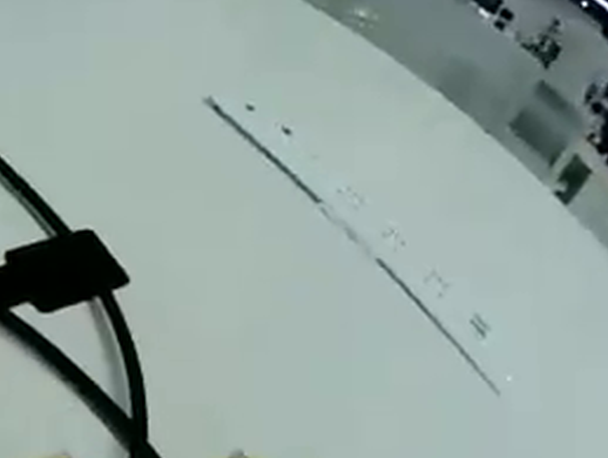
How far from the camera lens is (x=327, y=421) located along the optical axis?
0.653ft

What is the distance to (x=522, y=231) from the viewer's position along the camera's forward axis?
51.6 centimetres

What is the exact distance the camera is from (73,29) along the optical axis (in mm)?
360

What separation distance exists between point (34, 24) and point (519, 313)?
458mm

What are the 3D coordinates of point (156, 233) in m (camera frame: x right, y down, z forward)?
(-0.070, 0.002, 0.228)

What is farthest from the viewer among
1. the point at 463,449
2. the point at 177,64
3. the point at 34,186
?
the point at 177,64

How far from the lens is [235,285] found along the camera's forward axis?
231mm

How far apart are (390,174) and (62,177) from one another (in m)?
0.282

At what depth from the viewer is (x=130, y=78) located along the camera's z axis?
0.334 m

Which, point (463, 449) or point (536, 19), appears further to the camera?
point (536, 19)

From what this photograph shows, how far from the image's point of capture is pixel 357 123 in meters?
0.485

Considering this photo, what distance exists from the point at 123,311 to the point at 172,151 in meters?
0.130

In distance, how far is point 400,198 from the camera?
40.0cm

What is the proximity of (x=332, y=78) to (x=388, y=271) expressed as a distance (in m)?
0.324

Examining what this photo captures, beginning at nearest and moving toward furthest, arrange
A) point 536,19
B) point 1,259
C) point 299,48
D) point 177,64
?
point 1,259
point 177,64
point 299,48
point 536,19

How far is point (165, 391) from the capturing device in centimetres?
17.0

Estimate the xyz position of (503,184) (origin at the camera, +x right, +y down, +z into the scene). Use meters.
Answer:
(0.266, -0.055, 0.609)

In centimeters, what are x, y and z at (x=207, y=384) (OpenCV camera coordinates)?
(-3.5, 6.0, 18.2)

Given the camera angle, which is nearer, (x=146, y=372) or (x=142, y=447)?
(x=142, y=447)

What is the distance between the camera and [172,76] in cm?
36.8

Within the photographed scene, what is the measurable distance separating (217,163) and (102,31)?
0.625 ft

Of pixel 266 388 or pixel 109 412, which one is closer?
pixel 109 412

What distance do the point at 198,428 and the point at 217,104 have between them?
25.6cm
